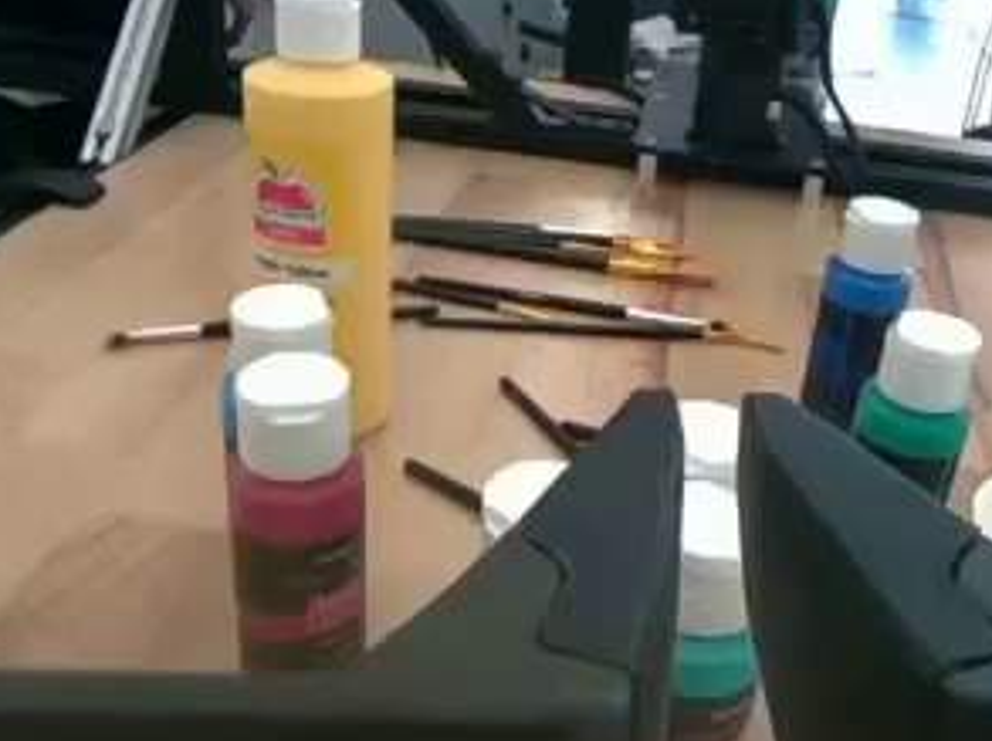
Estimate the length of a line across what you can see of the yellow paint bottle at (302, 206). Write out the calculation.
Real size ≈ 4.6 cm
Endpoints: (252, 206), (391, 206)
Apparent size = 391 - 252 = 139 px
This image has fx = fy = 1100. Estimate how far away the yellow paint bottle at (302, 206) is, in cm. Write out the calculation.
Distance = focal length · real size / apparent size = 1100 · 4.6 / 139 = 36.4 cm
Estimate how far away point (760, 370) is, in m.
0.497
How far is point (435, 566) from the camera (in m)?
0.356
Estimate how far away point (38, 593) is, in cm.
32.4
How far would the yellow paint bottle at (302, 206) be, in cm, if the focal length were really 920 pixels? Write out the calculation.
Distance = focal length · real size / apparent size = 920 · 4.6 / 139 = 30.4 cm
